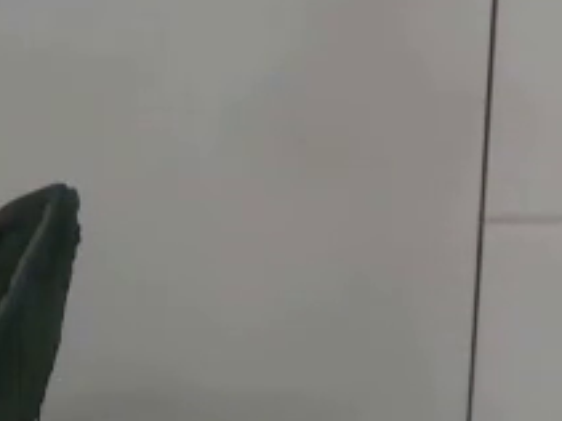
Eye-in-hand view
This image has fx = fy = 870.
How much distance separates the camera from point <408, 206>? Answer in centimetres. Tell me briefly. Point <408, 206> appears at a camera distance of 45.7 cm.
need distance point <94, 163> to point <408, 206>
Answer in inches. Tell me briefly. The straight-line distance between point <94, 163> and point <408, 206> is 6.5 in.
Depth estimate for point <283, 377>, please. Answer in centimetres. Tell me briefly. The distance between the lens and point <283, 377> is 56.0 cm.
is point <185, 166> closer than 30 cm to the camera No
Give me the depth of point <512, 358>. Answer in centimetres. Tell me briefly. Point <512, 358> has a depth from the camera of 53.2 cm.
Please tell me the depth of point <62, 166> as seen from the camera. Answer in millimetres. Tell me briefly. Point <62, 166> has a depth from the camera of 457 mm.
